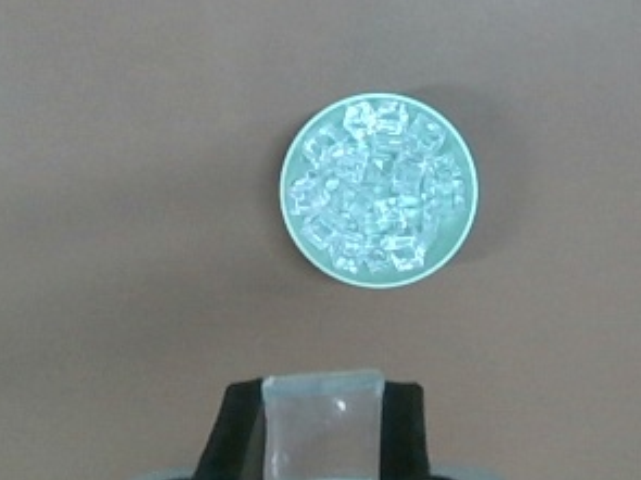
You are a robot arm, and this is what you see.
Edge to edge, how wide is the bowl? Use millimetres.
137 millimeters
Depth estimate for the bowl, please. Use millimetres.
581 millimeters
